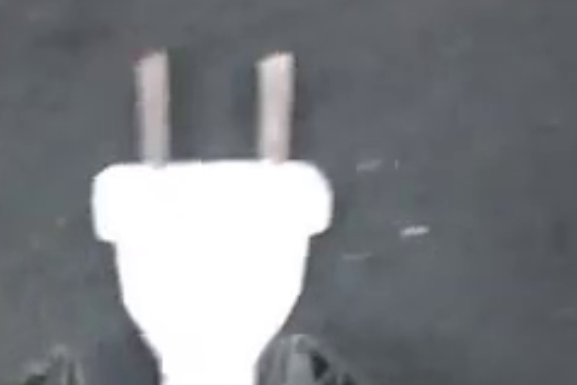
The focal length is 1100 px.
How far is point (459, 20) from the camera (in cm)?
11.9
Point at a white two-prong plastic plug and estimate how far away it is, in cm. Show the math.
Pixel: (209, 233)
Edge pixels: (122, 285), (327, 226)
Span in the image = √((327 − 122)² + (285 − 226)²) = 213 px
True span ≈ 2.4 cm
Distance from the camera = focal length × true span / span in the image = 1100 × 2.4 / 213 = 12.4 cm
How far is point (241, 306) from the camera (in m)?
0.12
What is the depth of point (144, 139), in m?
0.12
